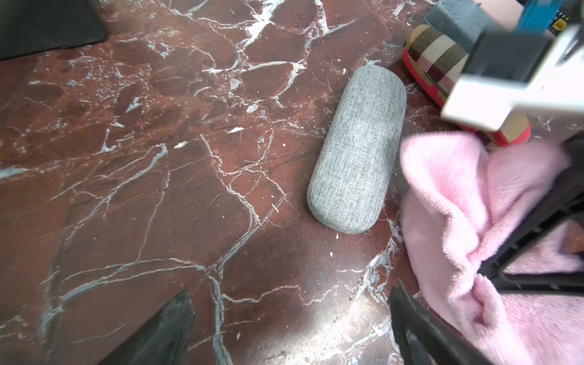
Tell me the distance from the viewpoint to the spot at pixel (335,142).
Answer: 6.8 in
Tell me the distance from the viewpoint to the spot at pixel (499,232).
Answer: 5.4 in
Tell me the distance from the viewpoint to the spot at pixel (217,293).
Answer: 6.1 in
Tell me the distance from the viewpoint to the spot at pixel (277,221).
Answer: 7.0 in
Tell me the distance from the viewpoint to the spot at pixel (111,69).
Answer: 7.6 in
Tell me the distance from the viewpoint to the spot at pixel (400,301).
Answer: 3.4 in
